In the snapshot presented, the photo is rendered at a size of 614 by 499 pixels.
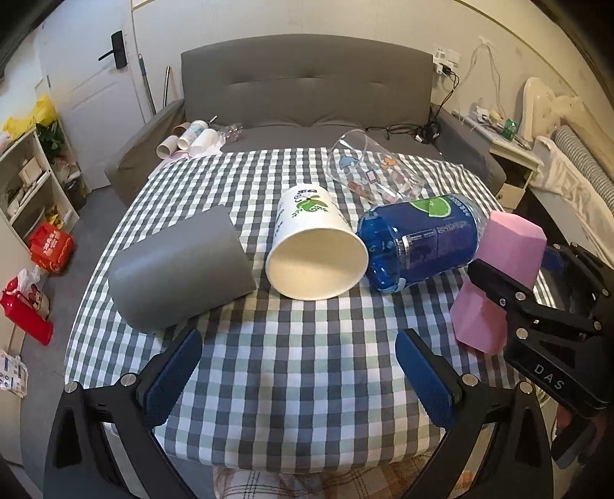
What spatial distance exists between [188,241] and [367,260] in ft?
0.400

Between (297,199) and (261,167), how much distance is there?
0.569 feet

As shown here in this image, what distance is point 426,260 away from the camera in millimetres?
153

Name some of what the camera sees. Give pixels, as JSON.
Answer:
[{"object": "cup", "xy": [512, 246]}]

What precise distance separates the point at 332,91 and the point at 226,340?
3.461 feet

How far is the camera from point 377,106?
841 millimetres

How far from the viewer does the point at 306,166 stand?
1.042 feet

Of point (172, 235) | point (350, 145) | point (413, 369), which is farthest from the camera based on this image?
point (350, 145)

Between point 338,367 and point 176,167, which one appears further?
point 176,167

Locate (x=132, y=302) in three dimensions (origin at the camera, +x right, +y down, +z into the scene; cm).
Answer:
(-11.0, 2.6, 12.9)

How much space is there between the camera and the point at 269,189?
11.18 inches

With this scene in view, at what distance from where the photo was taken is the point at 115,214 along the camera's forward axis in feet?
3.628

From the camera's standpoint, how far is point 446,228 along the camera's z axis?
151 millimetres

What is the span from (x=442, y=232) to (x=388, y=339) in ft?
0.300

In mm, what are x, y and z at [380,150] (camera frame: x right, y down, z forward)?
(90, -123, 227)

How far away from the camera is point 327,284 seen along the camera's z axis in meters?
0.190

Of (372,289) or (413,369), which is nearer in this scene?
(413,369)

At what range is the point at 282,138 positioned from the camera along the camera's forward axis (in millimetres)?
834
